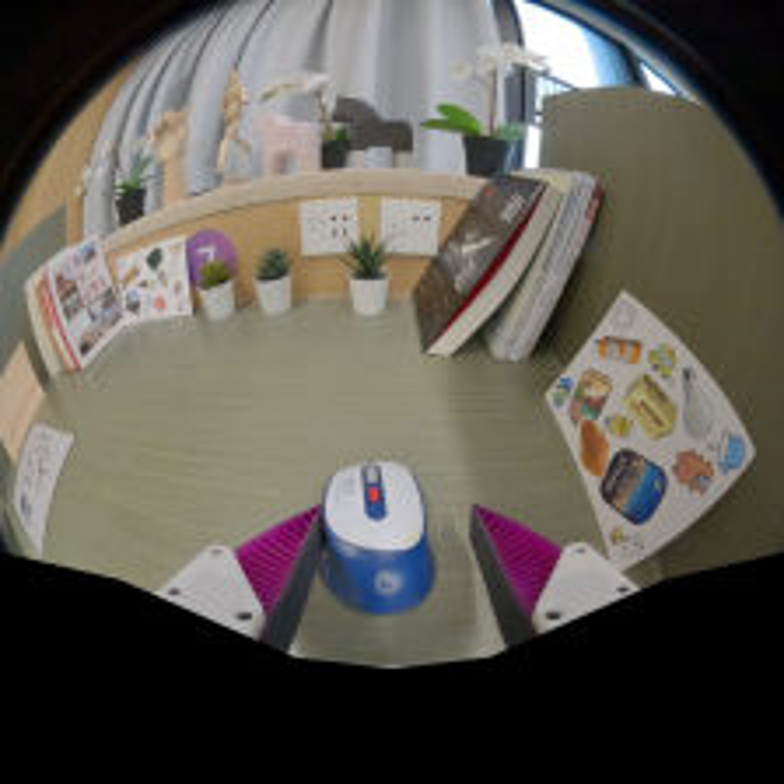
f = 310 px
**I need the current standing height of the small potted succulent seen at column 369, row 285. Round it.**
4 inches

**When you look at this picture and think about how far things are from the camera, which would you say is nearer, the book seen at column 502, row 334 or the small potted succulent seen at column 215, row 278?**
the book

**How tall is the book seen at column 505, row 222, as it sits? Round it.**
8 inches

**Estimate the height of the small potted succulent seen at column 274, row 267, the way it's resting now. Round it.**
4 inches

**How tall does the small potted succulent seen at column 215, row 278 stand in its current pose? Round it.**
3 inches

